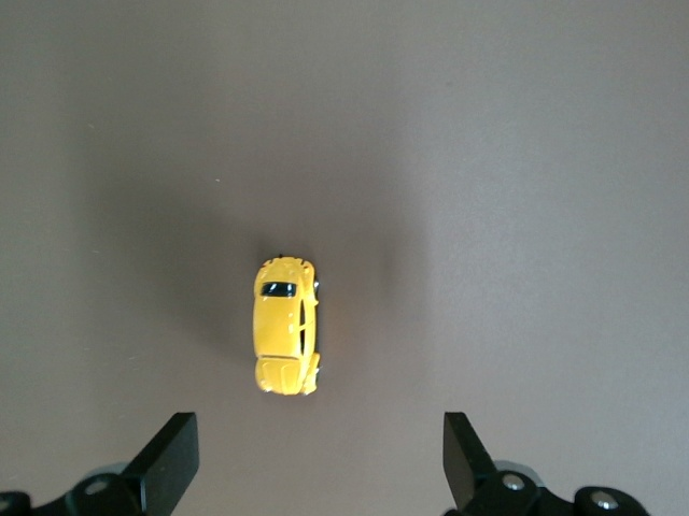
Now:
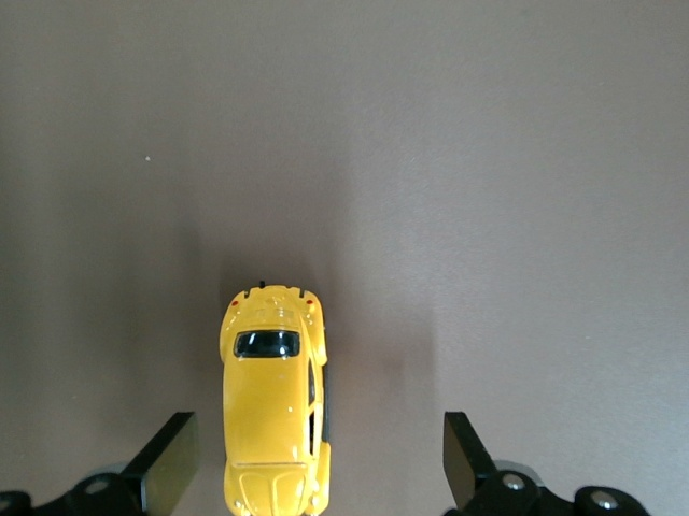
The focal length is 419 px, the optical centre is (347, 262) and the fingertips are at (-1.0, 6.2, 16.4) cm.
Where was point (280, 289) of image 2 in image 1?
[290, 259]
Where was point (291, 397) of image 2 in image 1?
[289, 320]
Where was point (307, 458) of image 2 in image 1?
[299, 355]
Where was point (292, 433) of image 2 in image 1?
[290, 341]
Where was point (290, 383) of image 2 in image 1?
[289, 312]
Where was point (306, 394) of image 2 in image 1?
[298, 318]
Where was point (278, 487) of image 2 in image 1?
[284, 372]
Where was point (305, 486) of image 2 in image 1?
[299, 373]
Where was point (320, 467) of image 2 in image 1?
[310, 367]
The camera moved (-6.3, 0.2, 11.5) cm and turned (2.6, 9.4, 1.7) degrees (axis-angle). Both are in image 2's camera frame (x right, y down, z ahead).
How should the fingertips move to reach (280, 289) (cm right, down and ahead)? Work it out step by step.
Match in image 1: (290, 259)
Lens distortion: small
With the camera's turn undone = (290, 259) rotated by (-2.6, -9.4, -1.7) degrees = (218, 281)
Parallax in x = 218 - 280 = -62 px
Pixels from centre = 218 - 347 = -129 px
Depth = (focal length * move right - pixels from centre * move ahead) / parallax = (419 * (-6.3) - (-129) * 11.5) / (-62) = (-2639.7 - (-1483.5)) / (-62) = -1156.2 / (-62) = 18.6 cm
Right of the camera = (x - centre x) * depth / focal length = (280 - 347) * 18.6 / 419 = -3.0 cm
Down from the camera = (y - centre y) * depth / focal length = (289 - 262) * 18.6 / 419 = 1.2 cm
Offset = (right, down, depth) - fingertips = (-3.0, 1.2, 18.6) - (-1.0, 6.2, 16.4) = (-2.0, -5.0, 2.2) cm
Between the fingers? no
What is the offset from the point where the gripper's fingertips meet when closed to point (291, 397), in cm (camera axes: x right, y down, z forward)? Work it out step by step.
Match in image 1: (289, 320)
Lens distortion: small
With the camera's turn undone = (289, 320) rotated by (-2.6, -9.4, -1.7) degrees = (218, 345)
Parallax in x = 218 - 291 = -73 px
Pixels from centre = 218 - 347 = -129 px
Depth = (focal length * move right - pixels from centre * move ahead) / parallax = (419 * (-6.3) - (-129) * 11.5) / (-73) = (-2639.7 - (-1483.5)) / (-73) = -1156.2 / (-73) = 15.8 cm
Right of the camera = (x - centre x) * depth / focal length = (291 - 347) * 15.8 / 419 = -2.1 cm
Down from the camera = (y - centre y) * depth / focal length = (397 - 262) * 15.8 / 419 = 5.1 cm
Offset = (right, down, depth) - fingertips = (-2.1, 5.1, 15.8) - (-1.0, 6.2, 16.4) = (-1.1, -1.1, -0.6) cm
Between the fingers? maybe
